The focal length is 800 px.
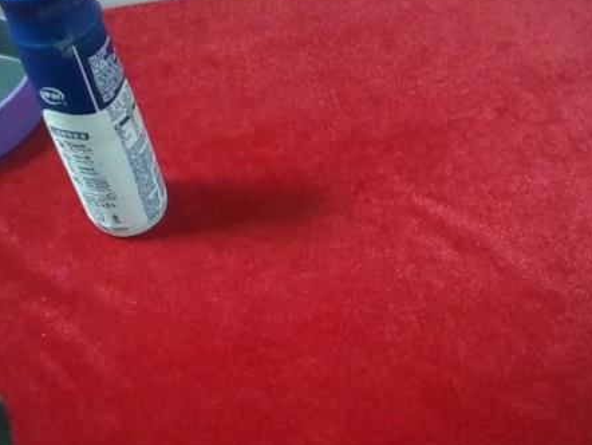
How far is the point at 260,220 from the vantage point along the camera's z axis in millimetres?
493

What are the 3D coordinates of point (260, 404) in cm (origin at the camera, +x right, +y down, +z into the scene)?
(-1.8, 9.3, 41.1)

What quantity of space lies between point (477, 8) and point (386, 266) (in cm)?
25.4

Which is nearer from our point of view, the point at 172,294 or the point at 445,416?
the point at 445,416

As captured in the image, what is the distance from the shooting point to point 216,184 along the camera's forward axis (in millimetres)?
518

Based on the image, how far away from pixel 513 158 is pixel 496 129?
2.9cm

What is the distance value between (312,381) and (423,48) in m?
0.28

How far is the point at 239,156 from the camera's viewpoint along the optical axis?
0.53 m

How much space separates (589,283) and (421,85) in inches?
7.55

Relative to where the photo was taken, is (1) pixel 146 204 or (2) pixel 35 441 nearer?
(2) pixel 35 441

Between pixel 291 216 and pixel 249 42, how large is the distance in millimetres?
184

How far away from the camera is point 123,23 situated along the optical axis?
651mm

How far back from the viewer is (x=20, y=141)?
0.56 meters

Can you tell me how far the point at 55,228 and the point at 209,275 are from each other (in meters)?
0.11

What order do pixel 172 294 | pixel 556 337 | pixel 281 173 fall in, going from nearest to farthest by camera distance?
pixel 556 337 < pixel 172 294 < pixel 281 173

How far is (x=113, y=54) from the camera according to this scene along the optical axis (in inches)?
16.47

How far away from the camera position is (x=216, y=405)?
41.3 cm

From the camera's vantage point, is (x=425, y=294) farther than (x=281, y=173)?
No

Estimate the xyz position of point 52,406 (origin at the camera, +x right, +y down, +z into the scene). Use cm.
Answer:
(-12.7, 9.7, 42.3)

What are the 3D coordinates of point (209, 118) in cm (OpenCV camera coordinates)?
(-6.0, -7.2, 56.2)

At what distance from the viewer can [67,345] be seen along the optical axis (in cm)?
44.8

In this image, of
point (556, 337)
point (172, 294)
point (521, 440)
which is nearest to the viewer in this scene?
point (521, 440)

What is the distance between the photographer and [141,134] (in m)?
0.46
